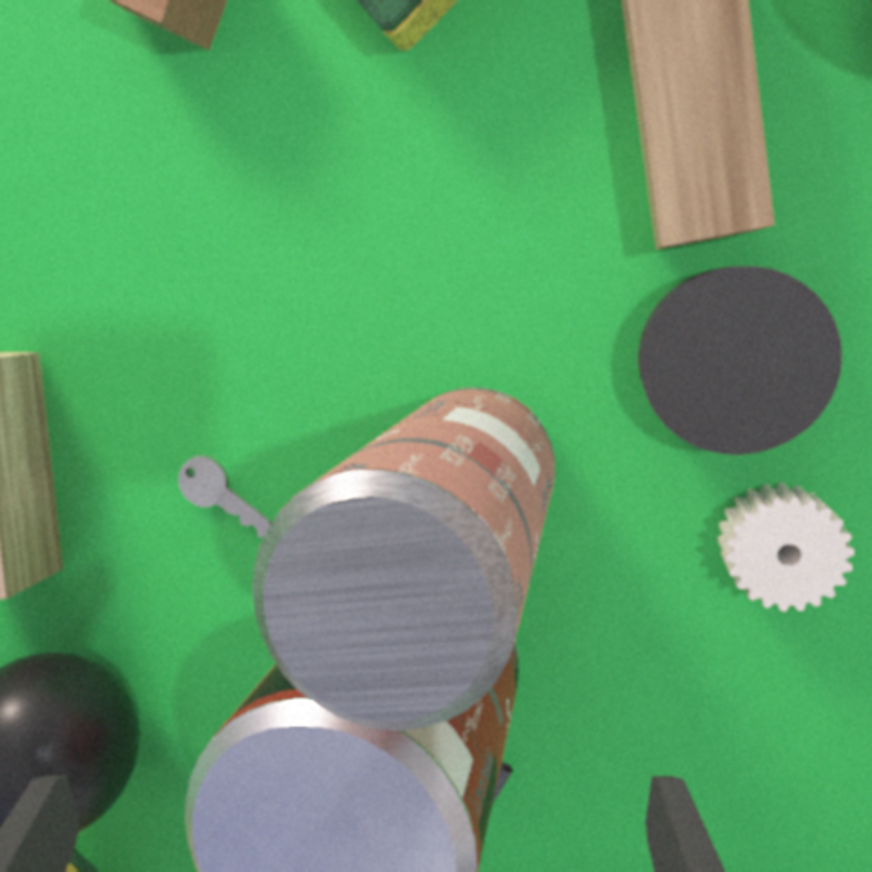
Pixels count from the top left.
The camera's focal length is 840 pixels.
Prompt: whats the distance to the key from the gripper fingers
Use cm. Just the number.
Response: 21.4

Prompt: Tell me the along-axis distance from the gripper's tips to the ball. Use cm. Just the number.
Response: 12.9

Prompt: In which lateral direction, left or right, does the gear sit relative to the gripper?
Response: right

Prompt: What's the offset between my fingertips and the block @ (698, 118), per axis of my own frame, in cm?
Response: right by 8.2, up by 6.2, forward by 17.3

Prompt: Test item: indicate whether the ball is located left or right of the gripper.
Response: left

